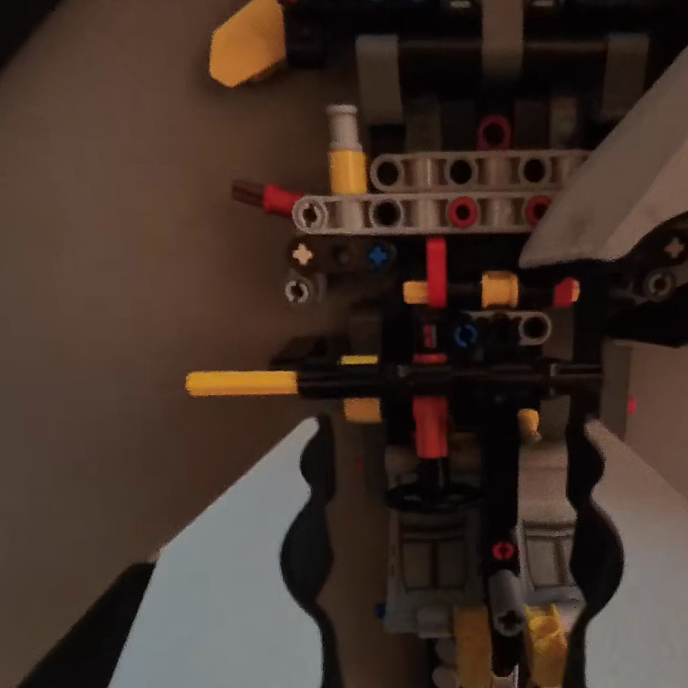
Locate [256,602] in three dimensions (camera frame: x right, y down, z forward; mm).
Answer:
(-11, 35, 83)

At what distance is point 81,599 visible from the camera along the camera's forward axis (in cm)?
20.6

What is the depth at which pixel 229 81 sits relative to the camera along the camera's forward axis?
0.546 feet

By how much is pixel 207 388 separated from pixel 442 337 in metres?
0.052

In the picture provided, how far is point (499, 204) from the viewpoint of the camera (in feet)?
0.466

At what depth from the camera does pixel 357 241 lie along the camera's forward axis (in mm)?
151

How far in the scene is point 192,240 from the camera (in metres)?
0.181

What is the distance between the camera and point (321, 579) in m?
0.107

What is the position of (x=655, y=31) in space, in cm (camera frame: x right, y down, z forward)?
(6.4, -6.0, 13.6)

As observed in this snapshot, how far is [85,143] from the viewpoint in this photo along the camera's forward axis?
0.182 meters

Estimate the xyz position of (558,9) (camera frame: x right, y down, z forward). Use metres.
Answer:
(0.043, -0.062, 0.136)

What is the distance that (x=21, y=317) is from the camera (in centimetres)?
19.2

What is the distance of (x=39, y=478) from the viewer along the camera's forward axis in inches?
7.90
